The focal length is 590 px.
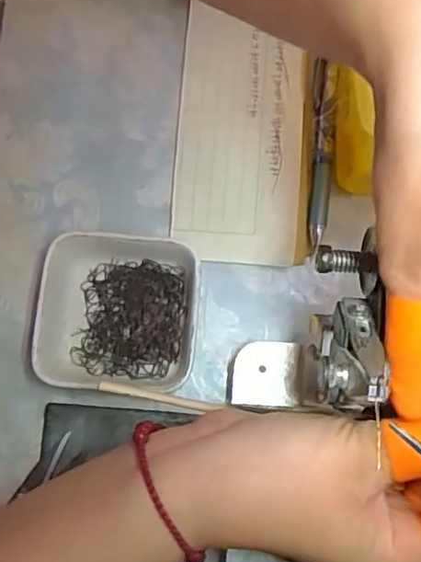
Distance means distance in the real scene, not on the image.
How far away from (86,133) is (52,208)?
0.168 feet

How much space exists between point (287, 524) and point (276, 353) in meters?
0.12

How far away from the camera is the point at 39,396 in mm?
314

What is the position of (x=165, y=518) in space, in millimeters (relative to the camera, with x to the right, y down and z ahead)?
(-15, 78, 189)

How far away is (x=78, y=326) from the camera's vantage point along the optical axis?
12.44 inches

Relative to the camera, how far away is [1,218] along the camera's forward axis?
0.34 metres

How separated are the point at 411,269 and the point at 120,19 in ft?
0.94

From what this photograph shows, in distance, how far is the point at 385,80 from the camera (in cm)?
14.9

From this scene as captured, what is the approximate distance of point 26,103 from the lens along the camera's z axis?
0.36 m

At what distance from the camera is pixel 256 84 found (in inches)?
14.27

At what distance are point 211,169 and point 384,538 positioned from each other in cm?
22.3

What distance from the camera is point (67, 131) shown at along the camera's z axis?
1.169ft

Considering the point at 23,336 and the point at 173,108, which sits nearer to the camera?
the point at 23,336

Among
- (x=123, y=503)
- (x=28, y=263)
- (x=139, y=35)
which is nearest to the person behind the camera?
(x=123, y=503)

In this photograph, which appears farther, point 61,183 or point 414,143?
point 61,183

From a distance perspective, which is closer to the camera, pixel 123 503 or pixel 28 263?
pixel 123 503

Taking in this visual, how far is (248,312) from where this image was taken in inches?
12.91

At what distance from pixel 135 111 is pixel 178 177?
0.05 metres

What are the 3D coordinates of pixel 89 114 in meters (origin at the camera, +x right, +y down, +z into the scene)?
(-0.073, -0.100, 0.359)

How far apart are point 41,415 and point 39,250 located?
92 mm

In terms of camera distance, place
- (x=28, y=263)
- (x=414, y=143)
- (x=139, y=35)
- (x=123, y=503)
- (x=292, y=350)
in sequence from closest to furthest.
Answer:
(x=414, y=143) → (x=123, y=503) → (x=292, y=350) → (x=28, y=263) → (x=139, y=35)

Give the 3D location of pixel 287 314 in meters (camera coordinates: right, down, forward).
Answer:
(0.043, 0.019, 0.329)

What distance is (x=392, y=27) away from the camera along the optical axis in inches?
5.67
